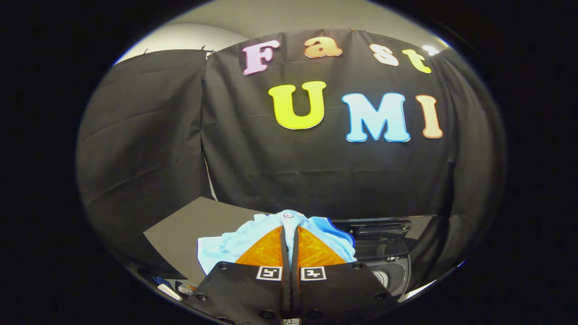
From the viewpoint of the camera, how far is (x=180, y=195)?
73.2cm

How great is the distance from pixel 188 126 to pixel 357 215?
49.71 inches

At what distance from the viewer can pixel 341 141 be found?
753 mm

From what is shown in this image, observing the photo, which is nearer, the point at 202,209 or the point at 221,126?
the point at 202,209

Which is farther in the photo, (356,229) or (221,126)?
(221,126)

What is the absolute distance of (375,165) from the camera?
28.29 inches

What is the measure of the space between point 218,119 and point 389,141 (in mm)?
997

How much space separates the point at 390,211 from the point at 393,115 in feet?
2.170

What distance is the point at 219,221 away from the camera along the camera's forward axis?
0.359m

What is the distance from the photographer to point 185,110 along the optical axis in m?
0.694

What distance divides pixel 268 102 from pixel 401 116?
2.480 ft

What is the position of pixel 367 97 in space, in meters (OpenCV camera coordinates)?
(0.396, -0.432, 0.622)

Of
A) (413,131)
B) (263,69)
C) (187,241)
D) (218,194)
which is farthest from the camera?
(218,194)

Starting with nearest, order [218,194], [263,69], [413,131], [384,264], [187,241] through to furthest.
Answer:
[187,241], [384,264], [413,131], [263,69], [218,194]

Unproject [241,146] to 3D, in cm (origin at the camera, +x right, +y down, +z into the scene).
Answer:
(-31.1, -15.5, 84.7)

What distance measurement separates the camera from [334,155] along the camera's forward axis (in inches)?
30.99

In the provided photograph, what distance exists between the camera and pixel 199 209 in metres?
0.416

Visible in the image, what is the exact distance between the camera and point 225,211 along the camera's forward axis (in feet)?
1.345

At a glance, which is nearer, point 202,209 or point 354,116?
point 202,209

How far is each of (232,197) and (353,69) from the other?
3.884ft

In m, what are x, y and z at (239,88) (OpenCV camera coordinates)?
(-0.328, -0.570, 0.739)

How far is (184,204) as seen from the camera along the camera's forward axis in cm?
75.1

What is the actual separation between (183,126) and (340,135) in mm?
954
